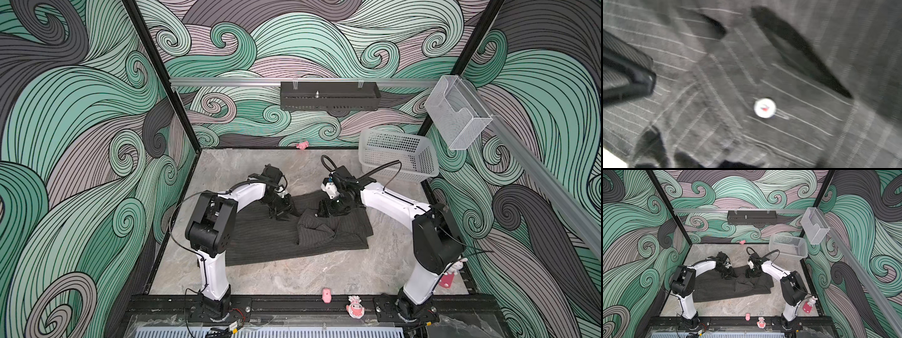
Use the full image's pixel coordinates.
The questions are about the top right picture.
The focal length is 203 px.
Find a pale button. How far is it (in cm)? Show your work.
Location: (764, 108)
Edges: (754, 108), (776, 108)
Size in the image = 776 - 754 = 22 px
Actual size: about 1.5 cm
Distance = focal length * actual size / size in the image = 203 * 1.5 / 22 = 13.8 cm
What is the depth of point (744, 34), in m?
0.143
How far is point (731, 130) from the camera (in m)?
0.133
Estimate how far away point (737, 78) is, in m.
0.135
